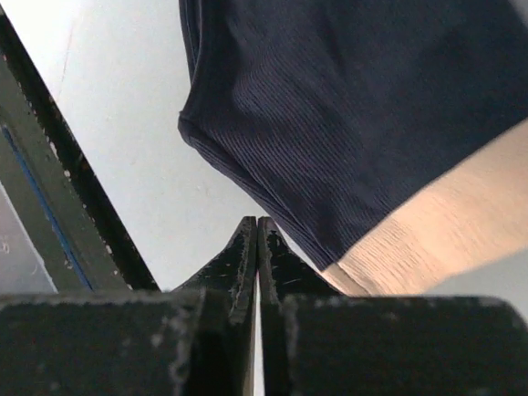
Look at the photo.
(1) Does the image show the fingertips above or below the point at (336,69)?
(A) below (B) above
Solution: (A)
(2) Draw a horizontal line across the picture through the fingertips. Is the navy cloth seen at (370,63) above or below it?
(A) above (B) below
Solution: (A)
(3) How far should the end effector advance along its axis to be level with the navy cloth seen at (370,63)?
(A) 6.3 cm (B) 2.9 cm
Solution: (A)
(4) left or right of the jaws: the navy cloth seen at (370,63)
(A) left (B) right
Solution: (B)
